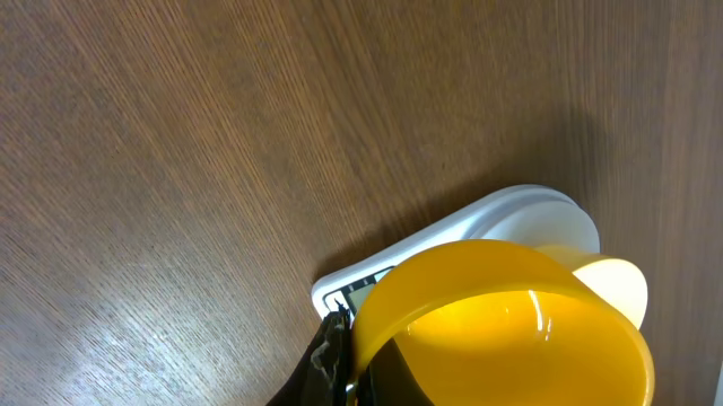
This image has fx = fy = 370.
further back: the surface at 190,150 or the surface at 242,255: the surface at 242,255
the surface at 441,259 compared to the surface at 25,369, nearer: the surface at 441,259
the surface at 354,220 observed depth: 25.3cm
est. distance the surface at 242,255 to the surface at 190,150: 7.3cm
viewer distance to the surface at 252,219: 22.9cm
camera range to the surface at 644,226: 36.7cm
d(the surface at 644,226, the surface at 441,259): 38.8cm
